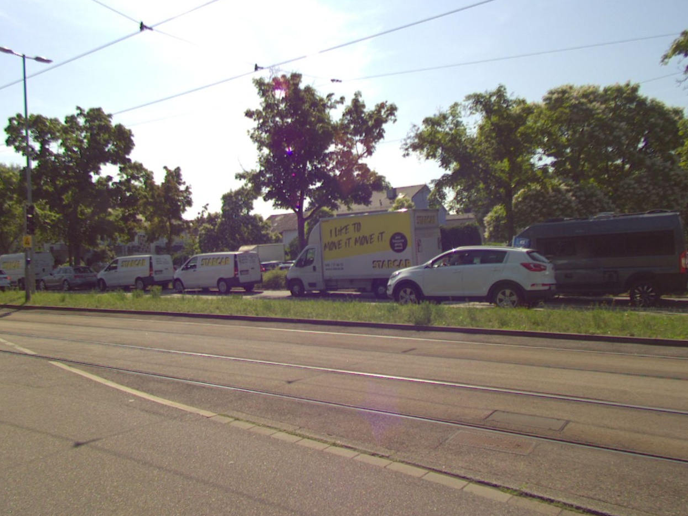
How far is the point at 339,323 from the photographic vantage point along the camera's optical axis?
12.1 metres

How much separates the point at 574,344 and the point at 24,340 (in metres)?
10.6

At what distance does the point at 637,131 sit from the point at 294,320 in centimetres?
3470

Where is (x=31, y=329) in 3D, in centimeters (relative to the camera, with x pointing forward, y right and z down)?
(1316, -776, 174)

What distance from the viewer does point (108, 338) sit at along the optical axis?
11233 millimetres

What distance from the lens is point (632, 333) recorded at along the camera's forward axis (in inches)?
365

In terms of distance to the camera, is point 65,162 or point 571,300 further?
point 65,162

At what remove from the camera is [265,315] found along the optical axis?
1371cm

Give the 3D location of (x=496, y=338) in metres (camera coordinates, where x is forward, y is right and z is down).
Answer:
(9.88, 2.65, 1.35)

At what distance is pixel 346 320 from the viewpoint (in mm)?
12341

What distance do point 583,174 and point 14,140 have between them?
42.4 m

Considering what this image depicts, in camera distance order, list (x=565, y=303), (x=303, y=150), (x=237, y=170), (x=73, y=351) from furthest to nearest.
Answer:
(x=237, y=170) > (x=303, y=150) > (x=565, y=303) > (x=73, y=351)

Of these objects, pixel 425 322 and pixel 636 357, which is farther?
pixel 425 322

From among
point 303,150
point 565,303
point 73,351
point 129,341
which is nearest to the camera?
point 73,351

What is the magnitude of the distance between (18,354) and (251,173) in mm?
17379

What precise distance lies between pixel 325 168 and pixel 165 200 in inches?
444

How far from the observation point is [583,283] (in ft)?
42.5

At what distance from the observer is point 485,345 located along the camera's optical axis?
29.9 ft

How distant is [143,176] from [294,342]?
31.4 m

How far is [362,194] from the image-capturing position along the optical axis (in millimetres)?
25786

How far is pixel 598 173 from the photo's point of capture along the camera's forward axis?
39927 mm

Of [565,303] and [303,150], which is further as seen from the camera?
[303,150]

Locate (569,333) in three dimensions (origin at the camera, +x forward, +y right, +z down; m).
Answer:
(9.63, 3.78, 1.23)
